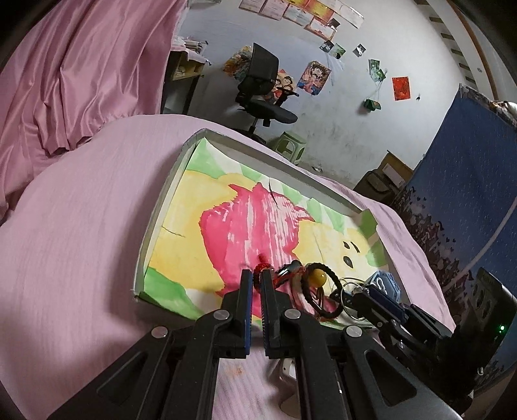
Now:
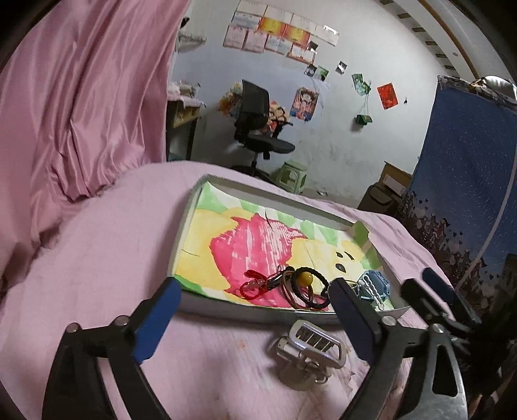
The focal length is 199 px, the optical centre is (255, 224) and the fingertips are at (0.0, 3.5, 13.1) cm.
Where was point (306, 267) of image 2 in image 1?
[319, 264]
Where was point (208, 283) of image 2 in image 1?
[194, 281]
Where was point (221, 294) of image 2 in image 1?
[212, 299]
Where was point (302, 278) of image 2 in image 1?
[313, 277]
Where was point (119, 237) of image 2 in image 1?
[82, 205]
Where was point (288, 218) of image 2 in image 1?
[294, 193]
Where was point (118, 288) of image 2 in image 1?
[70, 284]
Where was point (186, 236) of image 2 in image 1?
[169, 207]
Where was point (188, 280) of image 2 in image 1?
[166, 278]
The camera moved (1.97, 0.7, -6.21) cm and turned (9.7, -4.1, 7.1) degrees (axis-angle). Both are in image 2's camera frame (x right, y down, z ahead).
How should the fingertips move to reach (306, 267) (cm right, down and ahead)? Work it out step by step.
Match in image 1: (319, 264)
Lens distortion: small
Without the rotation = (319, 264) rotated by (-9.7, 4.1, -7.1) degrees = (346, 292)
Parallax in x = 346 - 306 = 40 px
Pixels from centre = 346 - 255 = 91 px
Depth = (focal length * move right - pixels from centre * move ahead) / parallax = (199 * 1.97 - 91 * (-6.21)) / 40 = (392.03 - (-565.11)) / 40 = 957.14 / 40 = 23.9 cm
Right of the camera ≈ 6.4 cm
Down from the camera ≈ 5.4 cm
From the fingertips = (right, down, depth) - fingertips = (6.4, 5.4, 23.9) - (0.0, 3.5, 13.1) = (6.4, 1.9, 10.8) cm
If I closed now, would that point be between the fingertips? no
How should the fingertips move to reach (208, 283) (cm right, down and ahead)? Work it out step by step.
Match in image 1: (194, 281)
Lens distortion: small
Without the rotation = (194, 281) rotated by (-9.7, 4.1, -7.1) degrees = (216, 325)
Parallax in y = 325 - 283 = 42 px
Pixels from centre = 325 - 224 = 101 px
Depth = (focal length * move down - pixels from centre * move ahead) / parallax = (199 * 0.7 - 101 * (-6.21)) / 42 = (139.3 - (-627.21)) / 42 = 766.51 / 42 = 18.3 cm
Right of the camera ≈ -4.5 cm
Down from the camera ≈ 5.6 cm
From the fingertips = (right, down, depth) - fingertips = (-4.5, 5.6, 18.3) - (0.0, 3.5, 13.1) = (-4.5, 2.1, 5.2) cm
If I closed now, would that point be between the fingertips? no
